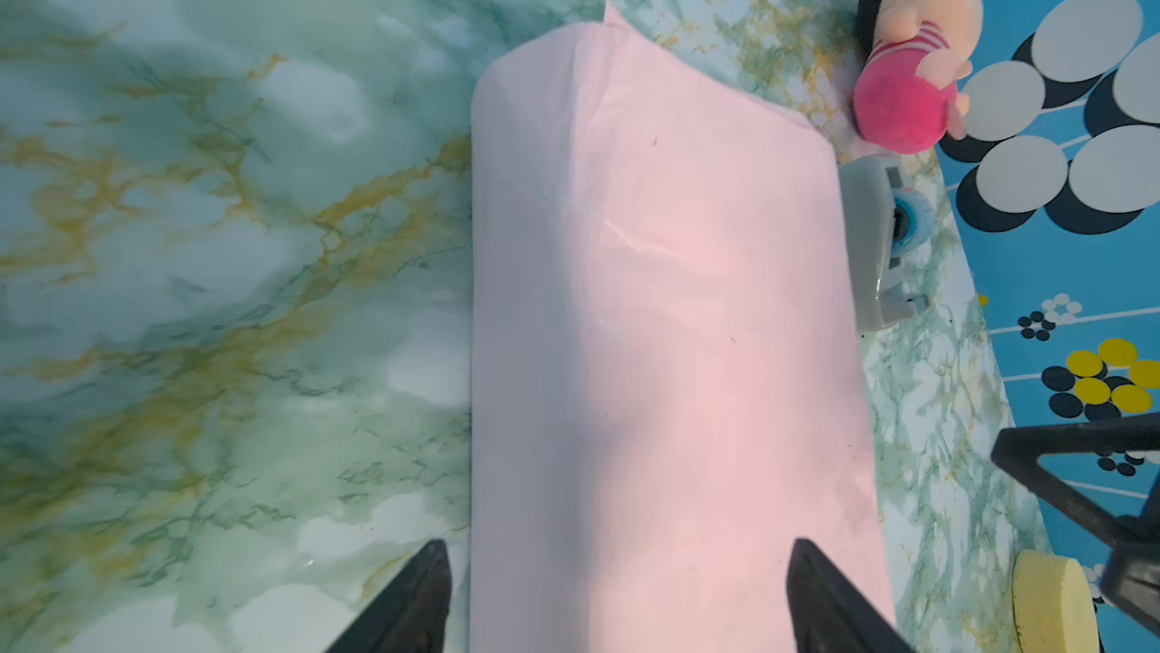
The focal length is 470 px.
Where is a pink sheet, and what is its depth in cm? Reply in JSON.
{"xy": [673, 422], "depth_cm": 13.7}
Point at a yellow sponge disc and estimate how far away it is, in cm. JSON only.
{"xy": [1050, 591], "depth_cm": 42.1}
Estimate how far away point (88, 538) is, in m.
0.119
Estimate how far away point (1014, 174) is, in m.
0.521
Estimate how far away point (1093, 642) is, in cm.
43.1
